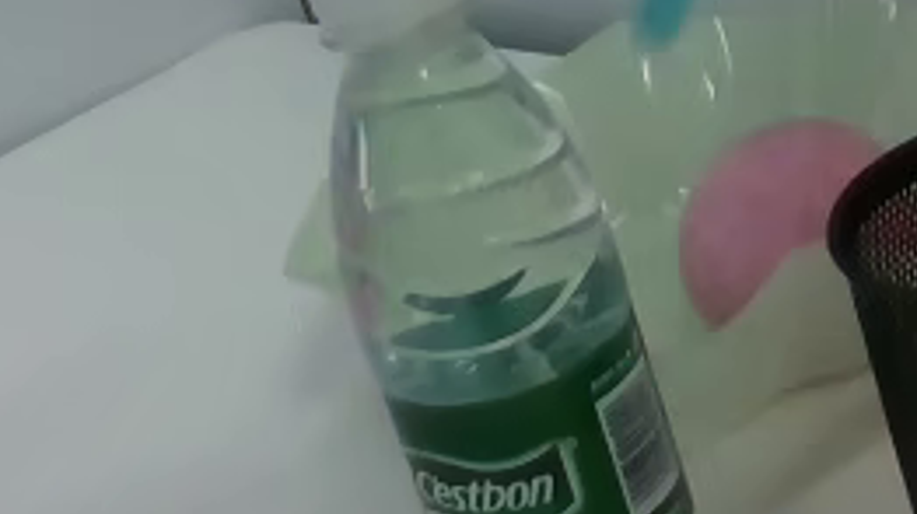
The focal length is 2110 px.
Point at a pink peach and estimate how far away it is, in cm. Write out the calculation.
Location: (782, 204)
Edge pixels: (687, 287), (848, 126)
Apparent size = sqrt((848 - 687)**2 + (287 - 126)**2) = 228 px
True size ~ 6.2 cm
Depth = focal length * true size / apparent size = 2110 * 6.2 / 228 = 57.4 cm
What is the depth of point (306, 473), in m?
0.61
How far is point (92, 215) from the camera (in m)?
0.87
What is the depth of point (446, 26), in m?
0.44
